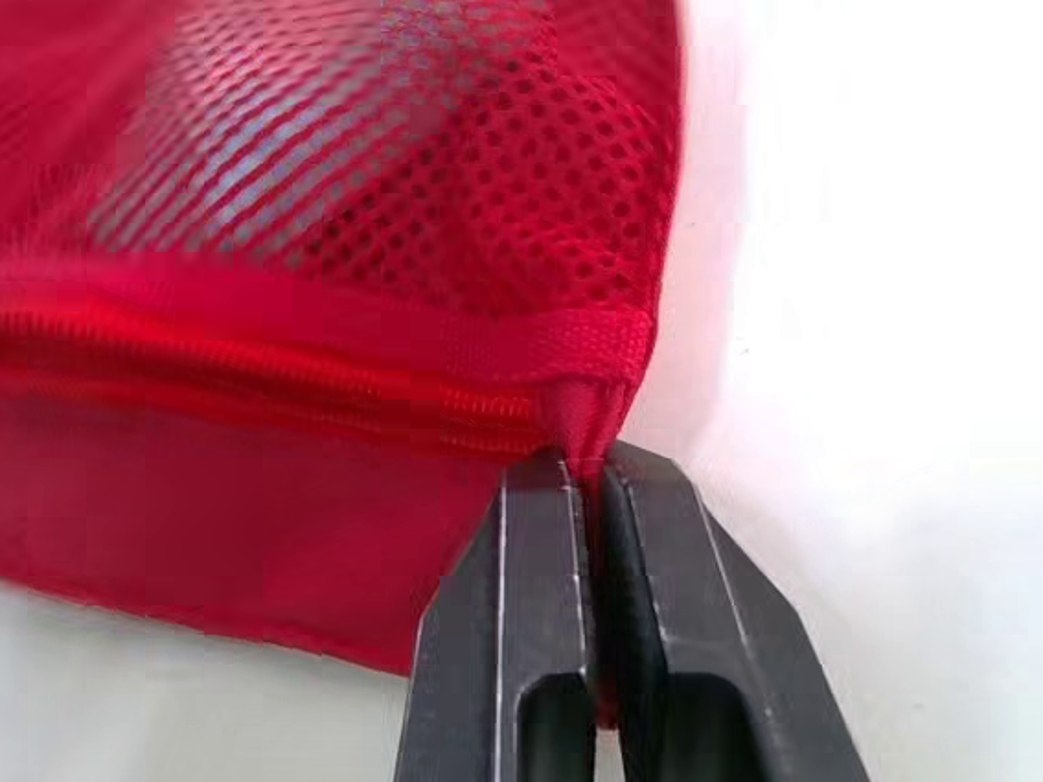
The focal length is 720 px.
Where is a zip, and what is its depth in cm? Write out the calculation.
Location: (116, 356)
Edge pixels: (225, 418), (236, 341)
Apparent size = √((236 − 225)² + (418 − 341)²) = 78 px
True size ≈ 1.2 cm
Distance = focal length × true size ÷ apparent size = 720 × 1.2 ÷ 78 = 11.1 cm
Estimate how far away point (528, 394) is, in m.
0.094
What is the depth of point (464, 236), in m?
0.104
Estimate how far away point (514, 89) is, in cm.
10.5
